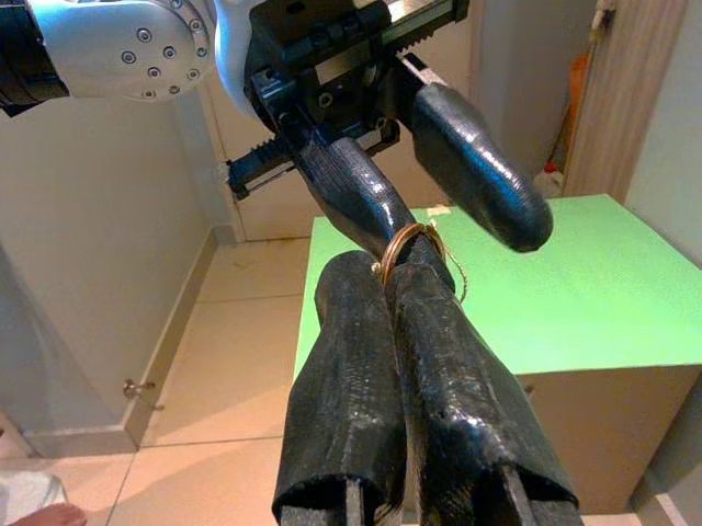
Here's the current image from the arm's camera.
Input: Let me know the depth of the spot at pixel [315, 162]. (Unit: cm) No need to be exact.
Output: 14
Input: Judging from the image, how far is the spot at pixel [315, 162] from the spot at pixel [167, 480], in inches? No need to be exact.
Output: 41
